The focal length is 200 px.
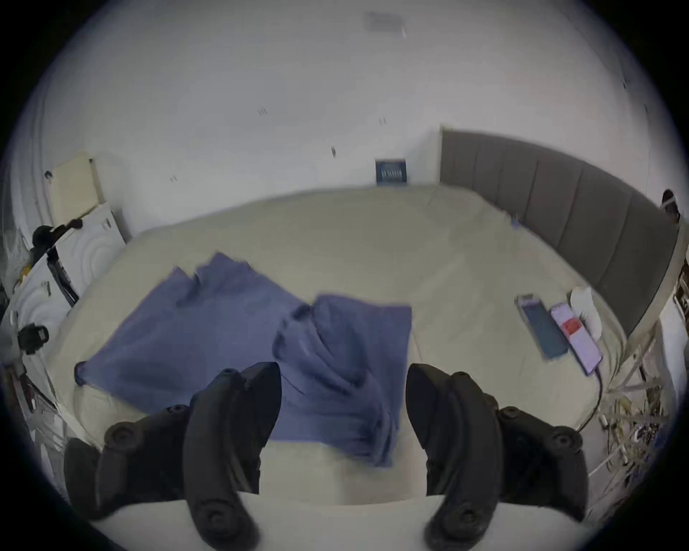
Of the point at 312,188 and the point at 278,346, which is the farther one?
the point at 312,188

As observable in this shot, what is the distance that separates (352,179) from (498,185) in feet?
2.39

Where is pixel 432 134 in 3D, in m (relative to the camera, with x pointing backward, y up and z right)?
(-0.890, 0.791, 0.493)

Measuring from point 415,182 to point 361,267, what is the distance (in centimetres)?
91.5

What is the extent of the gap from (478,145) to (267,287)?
89.7 cm

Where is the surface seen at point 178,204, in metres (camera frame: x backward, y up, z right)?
(-0.938, 0.443, -1.033)

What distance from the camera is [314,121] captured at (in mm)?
820

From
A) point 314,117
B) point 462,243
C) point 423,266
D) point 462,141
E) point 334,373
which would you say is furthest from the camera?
point 314,117

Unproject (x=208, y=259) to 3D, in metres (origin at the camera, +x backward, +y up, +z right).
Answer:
(-0.500, 0.047, -0.389)

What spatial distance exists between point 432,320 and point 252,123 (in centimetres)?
114.0

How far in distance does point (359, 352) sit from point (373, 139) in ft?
3.45

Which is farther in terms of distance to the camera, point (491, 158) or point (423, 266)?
point (491, 158)

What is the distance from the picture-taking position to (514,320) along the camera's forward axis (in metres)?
0.27

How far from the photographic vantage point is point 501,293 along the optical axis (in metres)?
0.32

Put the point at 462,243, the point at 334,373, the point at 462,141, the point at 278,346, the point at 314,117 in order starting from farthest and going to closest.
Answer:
the point at 314,117, the point at 462,141, the point at 462,243, the point at 278,346, the point at 334,373

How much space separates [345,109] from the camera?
31.51 inches

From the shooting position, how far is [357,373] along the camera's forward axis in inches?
9.21

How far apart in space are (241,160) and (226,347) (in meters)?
1.01

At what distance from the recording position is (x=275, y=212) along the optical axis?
744mm

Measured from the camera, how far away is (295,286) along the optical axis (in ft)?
1.26

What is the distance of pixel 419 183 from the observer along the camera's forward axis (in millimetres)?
1066

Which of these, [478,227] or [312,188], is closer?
[478,227]

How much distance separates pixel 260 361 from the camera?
25.5cm
